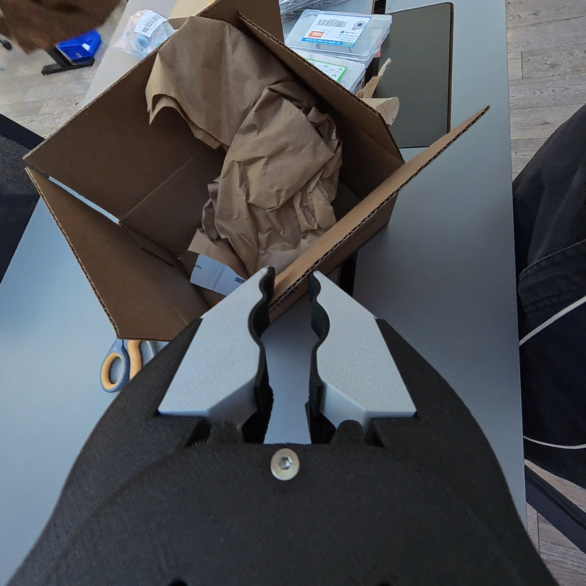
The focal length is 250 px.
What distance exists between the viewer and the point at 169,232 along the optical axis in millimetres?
297

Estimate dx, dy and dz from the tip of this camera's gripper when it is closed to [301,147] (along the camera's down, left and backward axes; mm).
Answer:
(-101, -7, -43)

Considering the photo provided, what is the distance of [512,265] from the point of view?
0.253 meters

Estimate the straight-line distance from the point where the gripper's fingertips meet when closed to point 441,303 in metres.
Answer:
0.192

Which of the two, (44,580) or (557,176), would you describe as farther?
(557,176)

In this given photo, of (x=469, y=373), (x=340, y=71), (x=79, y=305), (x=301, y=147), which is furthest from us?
(x=79, y=305)

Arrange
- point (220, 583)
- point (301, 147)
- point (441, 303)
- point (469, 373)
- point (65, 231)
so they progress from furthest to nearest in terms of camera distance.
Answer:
point (441, 303) → point (469, 373) → point (301, 147) → point (65, 231) → point (220, 583)

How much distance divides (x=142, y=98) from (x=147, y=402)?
9.29 inches

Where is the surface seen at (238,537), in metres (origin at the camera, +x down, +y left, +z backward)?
(0.041, 0.009, -0.041)

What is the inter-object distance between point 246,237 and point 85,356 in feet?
1.024

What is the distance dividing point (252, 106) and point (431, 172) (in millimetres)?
226

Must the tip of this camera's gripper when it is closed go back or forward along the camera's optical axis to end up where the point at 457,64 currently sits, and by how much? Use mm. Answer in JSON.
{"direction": "forward", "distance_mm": 177}

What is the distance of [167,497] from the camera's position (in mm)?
46

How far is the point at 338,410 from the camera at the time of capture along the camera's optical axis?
69 millimetres

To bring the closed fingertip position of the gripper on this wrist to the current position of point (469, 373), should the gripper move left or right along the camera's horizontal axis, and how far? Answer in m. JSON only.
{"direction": "right", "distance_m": 0.171}

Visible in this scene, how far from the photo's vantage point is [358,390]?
0.068m

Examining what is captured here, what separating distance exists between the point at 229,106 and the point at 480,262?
28.3 centimetres

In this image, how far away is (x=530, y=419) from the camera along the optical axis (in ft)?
0.761

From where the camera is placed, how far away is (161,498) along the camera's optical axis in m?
0.046

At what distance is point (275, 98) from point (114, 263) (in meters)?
0.175

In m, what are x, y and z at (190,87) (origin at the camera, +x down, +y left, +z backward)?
(-0.152, 0.076, -0.182)

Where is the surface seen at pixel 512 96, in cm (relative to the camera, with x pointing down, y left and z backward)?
(-88.6, -98.8, -110.8)

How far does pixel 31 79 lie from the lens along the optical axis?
7.273 ft

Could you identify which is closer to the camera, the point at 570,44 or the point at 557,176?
the point at 557,176

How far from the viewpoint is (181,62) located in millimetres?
175

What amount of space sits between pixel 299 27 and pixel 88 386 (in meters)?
0.629

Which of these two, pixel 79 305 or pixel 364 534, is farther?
pixel 79 305
